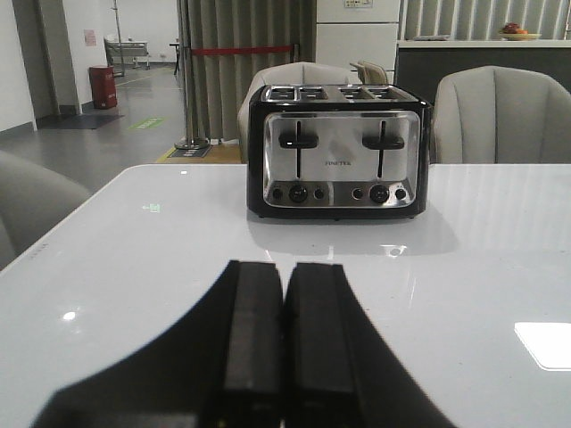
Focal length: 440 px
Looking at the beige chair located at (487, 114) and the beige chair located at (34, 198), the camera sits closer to the beige chair located at (34, 198).
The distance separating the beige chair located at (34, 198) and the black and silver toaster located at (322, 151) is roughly 44.4 cm.
